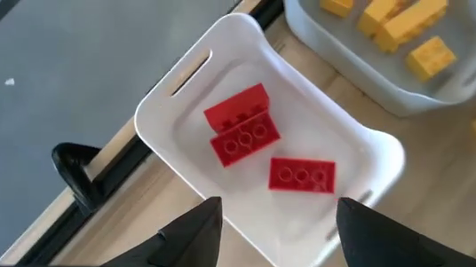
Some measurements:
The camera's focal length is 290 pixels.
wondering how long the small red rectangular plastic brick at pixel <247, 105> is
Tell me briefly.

My estimate is 6.3 centimetres.

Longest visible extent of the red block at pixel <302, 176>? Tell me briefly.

6.2 centimetres end to end.

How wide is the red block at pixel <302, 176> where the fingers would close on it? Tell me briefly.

Best guess: 3.1 centimetres.

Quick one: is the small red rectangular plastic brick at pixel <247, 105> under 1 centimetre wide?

no

